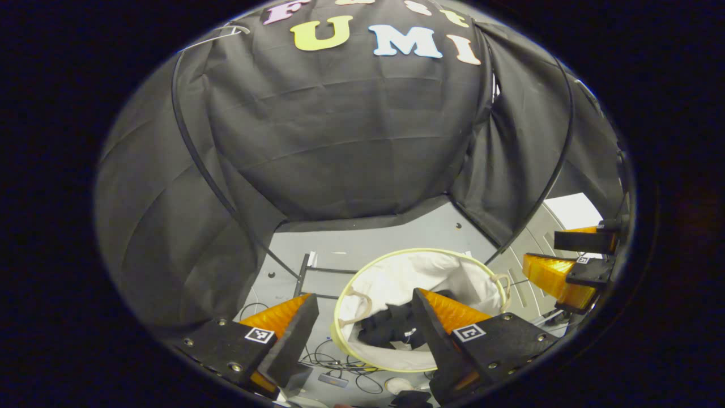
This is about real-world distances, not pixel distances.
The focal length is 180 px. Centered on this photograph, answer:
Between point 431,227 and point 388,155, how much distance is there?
507 millimetres

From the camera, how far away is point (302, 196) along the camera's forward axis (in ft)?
3.149

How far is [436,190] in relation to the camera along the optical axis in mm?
1050

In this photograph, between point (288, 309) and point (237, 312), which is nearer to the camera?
point (288, 309)

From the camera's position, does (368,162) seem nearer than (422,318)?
No

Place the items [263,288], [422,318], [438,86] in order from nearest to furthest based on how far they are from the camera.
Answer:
1. [422,318]
2. [438,86]
3. [263,288]

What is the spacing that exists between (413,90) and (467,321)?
0.823 m

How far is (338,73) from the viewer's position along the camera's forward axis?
20.69 inches

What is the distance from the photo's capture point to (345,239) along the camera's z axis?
3.197 feet

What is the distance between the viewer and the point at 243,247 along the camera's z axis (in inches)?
32.23

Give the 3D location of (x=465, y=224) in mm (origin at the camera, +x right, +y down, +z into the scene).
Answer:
(607, 125, 936)

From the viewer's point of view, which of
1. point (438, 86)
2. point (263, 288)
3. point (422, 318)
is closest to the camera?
point (422, 318)

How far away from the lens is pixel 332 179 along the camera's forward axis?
898 mm

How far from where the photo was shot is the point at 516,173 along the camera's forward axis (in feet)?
2.262

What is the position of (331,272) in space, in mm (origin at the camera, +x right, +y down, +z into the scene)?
(-155, 373, 823)

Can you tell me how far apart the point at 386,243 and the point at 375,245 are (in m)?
0.060

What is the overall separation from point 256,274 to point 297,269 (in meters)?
0.306

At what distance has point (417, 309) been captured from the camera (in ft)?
0.422

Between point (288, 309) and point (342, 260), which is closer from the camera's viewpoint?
point (288, 309)

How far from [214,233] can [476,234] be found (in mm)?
1380

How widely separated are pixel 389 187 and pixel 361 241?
36.5 cm

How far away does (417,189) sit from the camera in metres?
0.998

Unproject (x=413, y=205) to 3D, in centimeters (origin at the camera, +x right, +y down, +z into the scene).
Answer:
(31.4, -0.3, 107.9)
